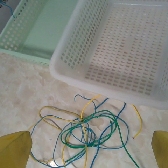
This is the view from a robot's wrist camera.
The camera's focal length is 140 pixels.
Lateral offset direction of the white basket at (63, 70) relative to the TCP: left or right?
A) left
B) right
A

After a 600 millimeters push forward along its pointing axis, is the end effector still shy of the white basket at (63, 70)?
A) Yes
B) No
B

